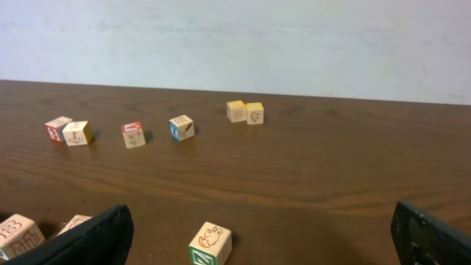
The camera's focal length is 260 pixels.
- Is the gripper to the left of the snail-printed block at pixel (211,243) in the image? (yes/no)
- no
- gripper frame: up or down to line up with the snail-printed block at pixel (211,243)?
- It's down.
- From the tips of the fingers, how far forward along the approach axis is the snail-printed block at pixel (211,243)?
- Estimated 10.5 cm.
